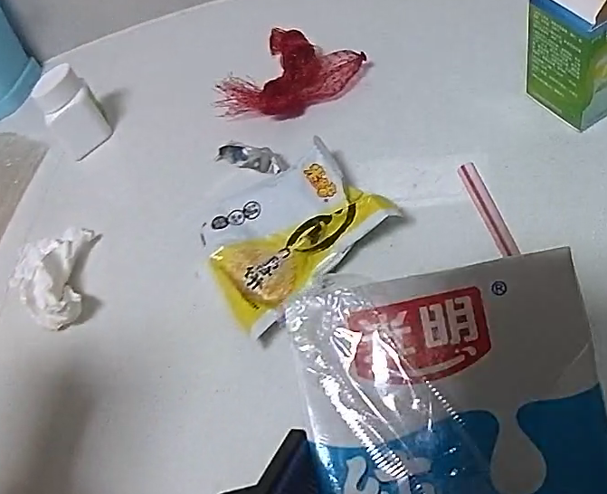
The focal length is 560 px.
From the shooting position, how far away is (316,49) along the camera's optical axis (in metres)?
0.41

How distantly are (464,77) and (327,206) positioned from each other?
0.13m

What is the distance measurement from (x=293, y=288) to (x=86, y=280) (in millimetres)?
157

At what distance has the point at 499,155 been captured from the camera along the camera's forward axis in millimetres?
295

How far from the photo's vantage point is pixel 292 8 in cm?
45.5

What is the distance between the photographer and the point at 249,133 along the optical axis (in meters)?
0.37

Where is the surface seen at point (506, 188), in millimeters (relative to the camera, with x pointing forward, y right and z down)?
(280, 106, -32)

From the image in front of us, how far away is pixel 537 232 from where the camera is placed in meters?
0.26

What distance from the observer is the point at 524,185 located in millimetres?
277

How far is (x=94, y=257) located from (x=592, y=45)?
0.32m

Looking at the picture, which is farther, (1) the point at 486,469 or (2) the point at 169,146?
(2) the point at 169,146

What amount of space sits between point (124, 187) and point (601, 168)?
31.0 centimetres

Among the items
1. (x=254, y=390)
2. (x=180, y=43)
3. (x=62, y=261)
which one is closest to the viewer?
(x=254, y=390)

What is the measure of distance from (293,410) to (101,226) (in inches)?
7.96

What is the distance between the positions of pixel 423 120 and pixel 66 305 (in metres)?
0.24

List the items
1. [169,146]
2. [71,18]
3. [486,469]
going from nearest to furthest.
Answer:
1. [486,469]
2. [169,146]
3. [71,18]

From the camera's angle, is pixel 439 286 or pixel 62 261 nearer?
pixel 439 286

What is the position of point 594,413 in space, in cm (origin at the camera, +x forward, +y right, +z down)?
(9.6, 5.7, 3.3)

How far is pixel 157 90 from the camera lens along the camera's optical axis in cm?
44.5

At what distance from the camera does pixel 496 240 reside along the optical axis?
26.4cm

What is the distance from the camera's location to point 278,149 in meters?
0.35

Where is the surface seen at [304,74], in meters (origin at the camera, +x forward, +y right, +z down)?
(0.363, -0.004, -0.114)

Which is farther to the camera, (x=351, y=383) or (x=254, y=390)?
(x=254, y=390)
